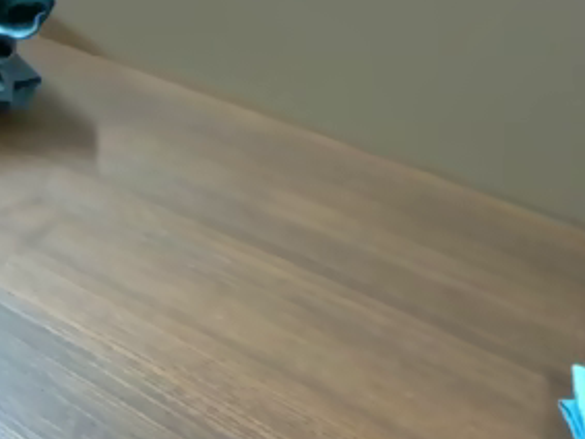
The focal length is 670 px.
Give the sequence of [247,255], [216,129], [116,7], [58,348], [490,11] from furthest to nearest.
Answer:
1. [116,7]
2. [216,129]
3. [490,11]
4. [247,255]
5. [58,348]

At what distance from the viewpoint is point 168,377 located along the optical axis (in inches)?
14.33

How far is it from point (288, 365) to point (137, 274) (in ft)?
0.387

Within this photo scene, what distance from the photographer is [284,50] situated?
2.213ft

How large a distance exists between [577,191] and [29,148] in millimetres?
478

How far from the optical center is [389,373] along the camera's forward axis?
0.396m

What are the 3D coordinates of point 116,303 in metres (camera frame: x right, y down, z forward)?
(-0.105, 0.049, 0.409)

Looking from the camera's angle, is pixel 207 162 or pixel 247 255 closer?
pixel 247 255

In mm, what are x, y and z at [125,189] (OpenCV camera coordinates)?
(-131, -24, 529)

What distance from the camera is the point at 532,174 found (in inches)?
23.97

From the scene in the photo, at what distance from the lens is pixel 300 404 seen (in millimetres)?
364

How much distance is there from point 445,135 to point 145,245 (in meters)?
0.312

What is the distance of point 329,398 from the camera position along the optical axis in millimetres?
372

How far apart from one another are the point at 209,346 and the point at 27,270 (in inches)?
5.05

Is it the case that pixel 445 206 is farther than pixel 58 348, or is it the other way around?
pixel 445 206

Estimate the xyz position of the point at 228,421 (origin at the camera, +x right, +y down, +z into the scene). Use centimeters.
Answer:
(-3.2, 10.0, 34.6)

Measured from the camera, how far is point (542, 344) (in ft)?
1.456

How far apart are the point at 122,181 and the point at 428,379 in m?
0.285

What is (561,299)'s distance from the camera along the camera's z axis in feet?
1.624

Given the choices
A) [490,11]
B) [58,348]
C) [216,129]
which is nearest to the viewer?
[58,348]

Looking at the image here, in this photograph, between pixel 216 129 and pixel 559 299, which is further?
pixel 216 129

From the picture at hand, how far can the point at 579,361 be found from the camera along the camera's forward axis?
43.5cm

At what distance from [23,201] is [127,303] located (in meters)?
0.139
